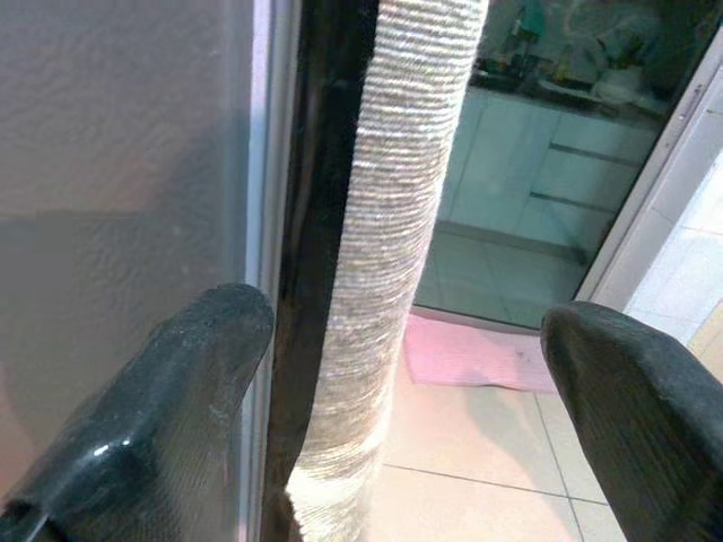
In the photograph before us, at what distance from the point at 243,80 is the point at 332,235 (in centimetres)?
3.3

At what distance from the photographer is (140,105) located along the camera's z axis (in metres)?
0.088

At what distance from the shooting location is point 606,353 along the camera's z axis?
7.8 centimetres

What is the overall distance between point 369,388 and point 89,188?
0.084m

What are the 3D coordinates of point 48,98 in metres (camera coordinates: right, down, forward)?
(-0.061, -0.034, 0.088)

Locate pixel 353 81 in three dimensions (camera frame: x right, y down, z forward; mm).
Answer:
(-2, -32, 77)

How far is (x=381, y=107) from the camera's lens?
8.3 centimetres

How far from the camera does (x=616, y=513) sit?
0.246 ft

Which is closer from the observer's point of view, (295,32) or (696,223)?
(295,32)

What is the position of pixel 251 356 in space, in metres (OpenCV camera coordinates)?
(-0.024, 0.017, 0.096)

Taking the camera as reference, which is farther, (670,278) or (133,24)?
(670,278)

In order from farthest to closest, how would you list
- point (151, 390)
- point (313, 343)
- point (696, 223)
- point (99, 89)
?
point (696, 223), point (313, 343), point (99, 89), point (151, 390)

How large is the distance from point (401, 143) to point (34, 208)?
0.083m

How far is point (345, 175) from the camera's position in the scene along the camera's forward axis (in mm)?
86

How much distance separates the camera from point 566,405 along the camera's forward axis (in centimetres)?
9.2

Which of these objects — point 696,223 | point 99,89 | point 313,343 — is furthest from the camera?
point 696,223

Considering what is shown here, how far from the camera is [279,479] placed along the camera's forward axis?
0.134 meters

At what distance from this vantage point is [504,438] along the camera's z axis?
41.87 inches

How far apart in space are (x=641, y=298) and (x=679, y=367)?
1.269m

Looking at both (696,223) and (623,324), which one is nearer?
(623,324)

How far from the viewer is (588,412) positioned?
0.271 feet

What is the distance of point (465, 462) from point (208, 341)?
1038 mm

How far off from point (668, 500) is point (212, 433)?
0.220 ft
